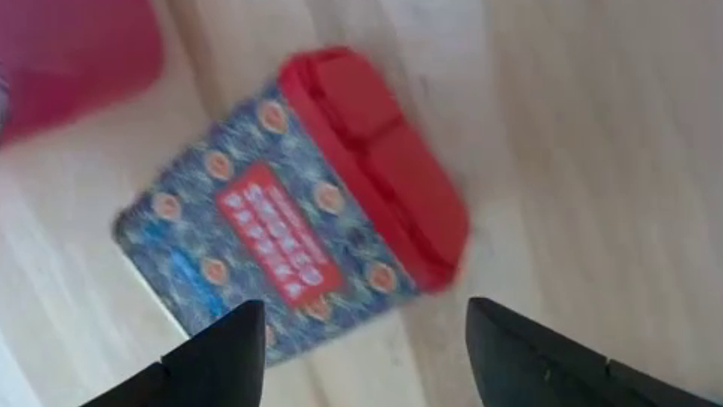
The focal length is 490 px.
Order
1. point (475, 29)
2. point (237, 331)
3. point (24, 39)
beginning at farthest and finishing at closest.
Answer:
point (24, 39) > point (475, 29) > point (237, 331)

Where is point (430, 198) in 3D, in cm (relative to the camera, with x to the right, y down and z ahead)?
(1.9, -0.1, 13.9)

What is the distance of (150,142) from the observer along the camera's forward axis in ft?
0.591

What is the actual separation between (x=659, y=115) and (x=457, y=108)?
5.0 centimetres

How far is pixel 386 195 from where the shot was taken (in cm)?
12.5

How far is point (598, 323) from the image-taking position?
15.6cm

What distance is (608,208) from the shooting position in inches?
5.57

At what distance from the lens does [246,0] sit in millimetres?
148

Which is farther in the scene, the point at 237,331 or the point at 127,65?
the point at 127,65

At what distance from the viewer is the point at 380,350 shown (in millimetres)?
186

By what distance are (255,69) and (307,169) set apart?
0.167ft

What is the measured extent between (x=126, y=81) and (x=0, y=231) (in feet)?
0.428

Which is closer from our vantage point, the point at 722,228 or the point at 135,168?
the point at 722,228

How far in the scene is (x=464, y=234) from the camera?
14.7 centimetres

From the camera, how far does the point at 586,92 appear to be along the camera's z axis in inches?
5.20

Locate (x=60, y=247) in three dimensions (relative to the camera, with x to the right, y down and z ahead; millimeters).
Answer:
(-146, 21, 221)

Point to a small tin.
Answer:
(291,202)

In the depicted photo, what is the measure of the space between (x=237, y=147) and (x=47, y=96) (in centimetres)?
11.2
